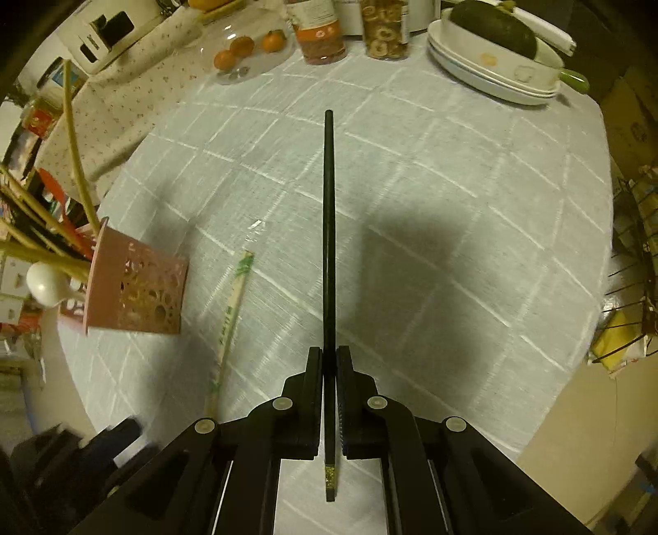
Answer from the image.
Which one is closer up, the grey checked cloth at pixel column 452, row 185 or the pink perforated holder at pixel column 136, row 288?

The pink perforated holder.

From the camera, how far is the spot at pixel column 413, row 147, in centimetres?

18 cm.

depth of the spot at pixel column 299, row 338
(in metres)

0.17 m.

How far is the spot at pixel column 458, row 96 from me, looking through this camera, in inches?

7 in.

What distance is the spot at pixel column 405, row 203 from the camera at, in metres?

0.18 m.

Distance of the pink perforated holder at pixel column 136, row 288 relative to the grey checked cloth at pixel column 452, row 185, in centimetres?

25 cm.

